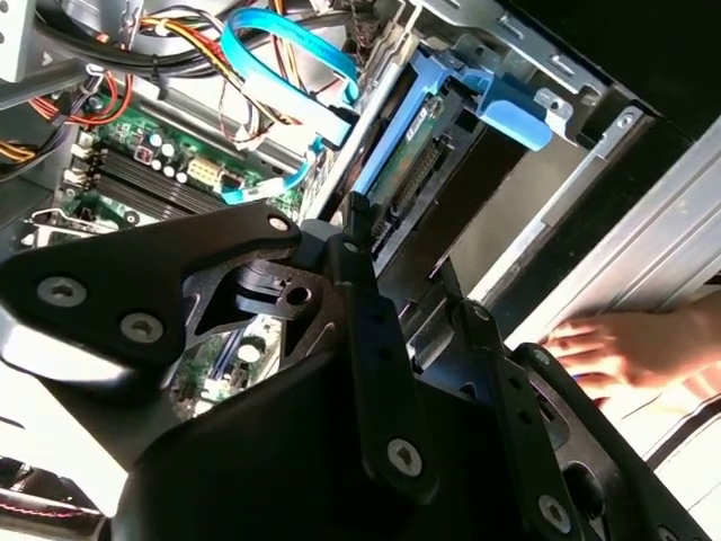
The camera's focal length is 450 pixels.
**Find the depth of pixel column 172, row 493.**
Approximately 5.4cm.

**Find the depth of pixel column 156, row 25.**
Approximately 23.2cm.

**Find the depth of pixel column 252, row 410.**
Approximately 6.9cm.

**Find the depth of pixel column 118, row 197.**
Approximately 31.9cm.

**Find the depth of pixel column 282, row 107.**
Approximately 14.0cm.

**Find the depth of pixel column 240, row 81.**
Approximately 22.8cm.

